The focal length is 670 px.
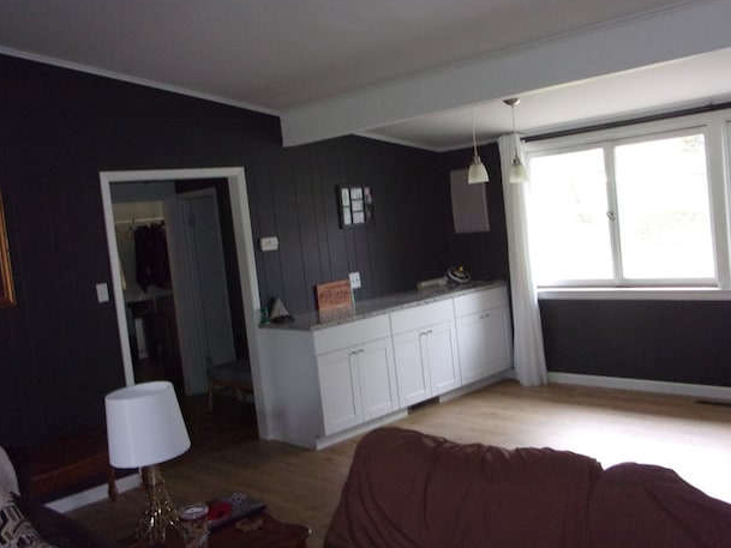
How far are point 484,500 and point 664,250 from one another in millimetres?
3948

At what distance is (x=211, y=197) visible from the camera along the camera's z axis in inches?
242

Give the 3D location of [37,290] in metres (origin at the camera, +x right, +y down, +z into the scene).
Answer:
(-1.91, 0.10, 3.92)

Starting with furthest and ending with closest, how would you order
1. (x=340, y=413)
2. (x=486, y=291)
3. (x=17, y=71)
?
(x=486, y=291) → (x=340, y=413) → (x=17, y=71)

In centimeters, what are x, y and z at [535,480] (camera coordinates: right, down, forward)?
(45, 55, 178)

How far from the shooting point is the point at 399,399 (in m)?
5.07

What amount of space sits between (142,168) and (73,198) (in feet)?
1.63

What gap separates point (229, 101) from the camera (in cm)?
484

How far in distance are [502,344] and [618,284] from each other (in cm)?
112

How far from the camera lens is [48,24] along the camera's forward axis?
337cm

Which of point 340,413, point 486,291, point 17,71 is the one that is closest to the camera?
point 17,71

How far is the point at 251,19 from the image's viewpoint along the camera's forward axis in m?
3.30

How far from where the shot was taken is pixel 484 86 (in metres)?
3.87

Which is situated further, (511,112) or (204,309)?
(204,309)

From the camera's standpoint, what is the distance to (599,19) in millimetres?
3302

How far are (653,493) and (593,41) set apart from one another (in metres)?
2.52

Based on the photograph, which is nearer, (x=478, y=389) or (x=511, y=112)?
(x=511, y=112)

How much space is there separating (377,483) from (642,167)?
13.2 ft

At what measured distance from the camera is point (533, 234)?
5681mm

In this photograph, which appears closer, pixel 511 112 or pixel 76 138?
pixel 76 138

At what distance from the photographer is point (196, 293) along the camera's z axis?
630cm

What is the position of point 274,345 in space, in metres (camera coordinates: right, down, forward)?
(-0.66, 0.52, 4.90)

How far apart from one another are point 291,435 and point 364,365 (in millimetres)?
740
